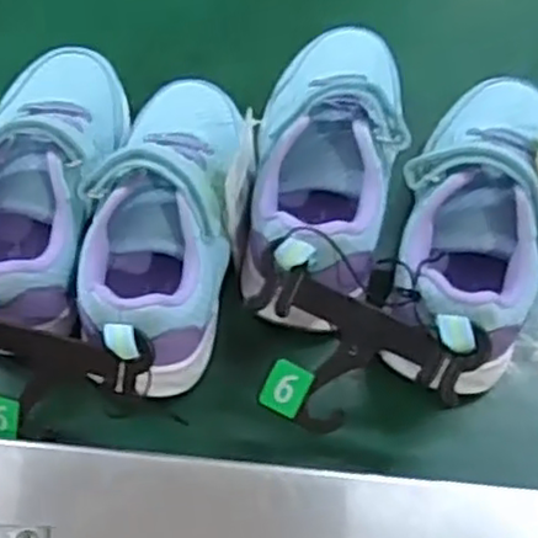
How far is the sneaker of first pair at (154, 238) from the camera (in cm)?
41.3
